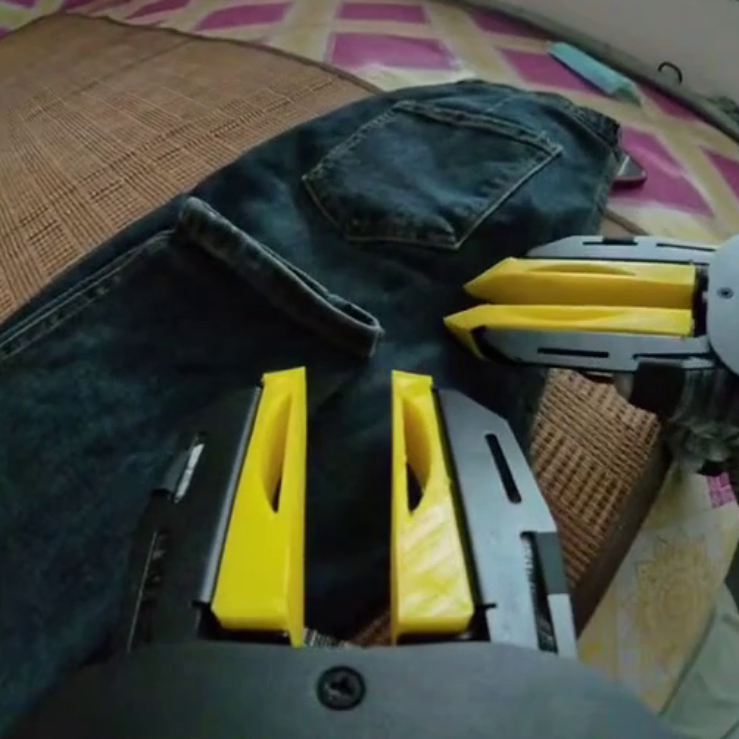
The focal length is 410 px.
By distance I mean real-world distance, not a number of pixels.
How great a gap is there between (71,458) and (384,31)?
25.10 inches

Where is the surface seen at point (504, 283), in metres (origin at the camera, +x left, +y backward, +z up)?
(-0.062, -0.184, 0.039)

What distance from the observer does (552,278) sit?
0.559 ft

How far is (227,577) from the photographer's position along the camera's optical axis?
6.5cm

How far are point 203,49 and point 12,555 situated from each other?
56.4 centimetres

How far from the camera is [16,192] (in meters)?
0.24

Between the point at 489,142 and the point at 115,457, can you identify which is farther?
the point at 489,142

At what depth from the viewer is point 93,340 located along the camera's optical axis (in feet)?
0.57

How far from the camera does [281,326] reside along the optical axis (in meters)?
0.18

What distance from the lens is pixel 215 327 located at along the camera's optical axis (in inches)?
7.28

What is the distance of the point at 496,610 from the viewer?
0.06 m

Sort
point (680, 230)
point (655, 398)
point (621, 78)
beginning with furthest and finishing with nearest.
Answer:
point (621, 78)
point (680, 230)
point (655, 398)

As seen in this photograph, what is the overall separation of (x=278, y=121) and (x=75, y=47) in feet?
1.95

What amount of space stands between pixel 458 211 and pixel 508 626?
0.20m

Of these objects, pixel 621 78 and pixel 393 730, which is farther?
pixel 621 78

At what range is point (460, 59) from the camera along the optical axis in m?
0.43

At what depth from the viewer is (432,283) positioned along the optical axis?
20.8cm

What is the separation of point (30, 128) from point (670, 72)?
38.54 inches

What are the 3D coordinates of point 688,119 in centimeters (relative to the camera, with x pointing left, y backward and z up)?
(-49.1, -45.8, 37.9)

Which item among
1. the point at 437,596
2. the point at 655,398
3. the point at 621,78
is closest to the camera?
the point at 437,596

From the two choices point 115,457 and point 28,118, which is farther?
point 28,118

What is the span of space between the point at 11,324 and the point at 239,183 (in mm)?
153

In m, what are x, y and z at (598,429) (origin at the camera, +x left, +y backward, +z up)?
(-0.109, -0.181, -0.028)
